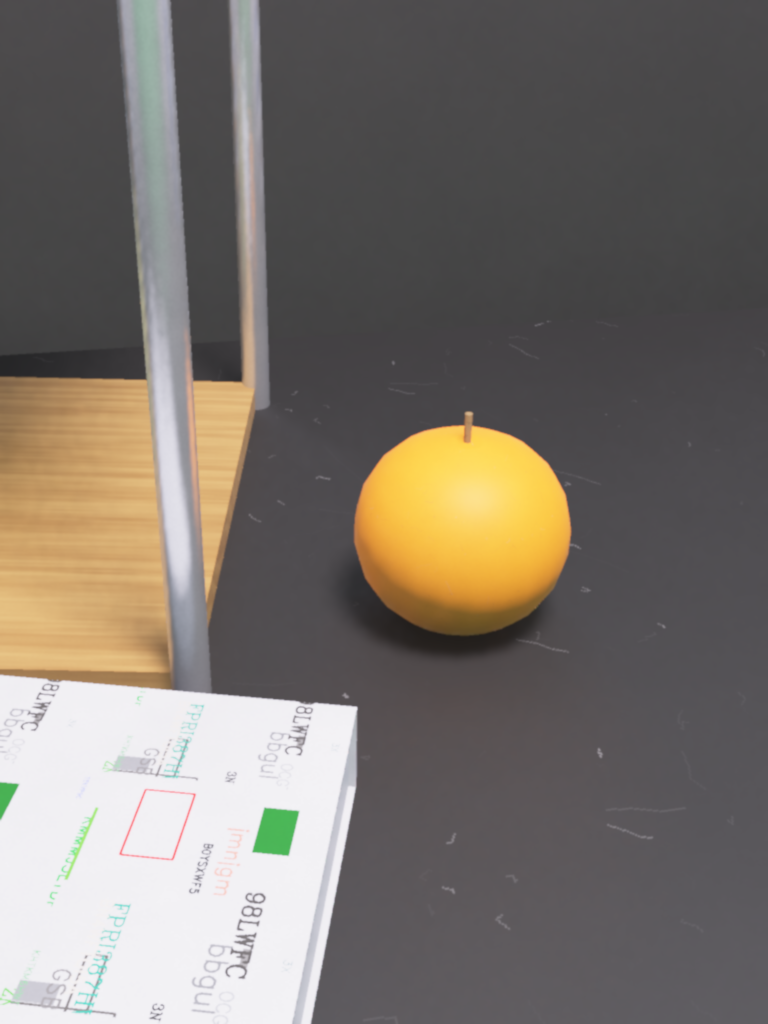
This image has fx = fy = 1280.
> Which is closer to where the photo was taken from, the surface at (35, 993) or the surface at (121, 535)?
The surface at (35, 993)
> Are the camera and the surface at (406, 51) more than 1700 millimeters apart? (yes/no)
No
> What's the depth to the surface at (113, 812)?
Roughly 322 millimeters
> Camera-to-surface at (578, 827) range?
Roughly 362 millimeters
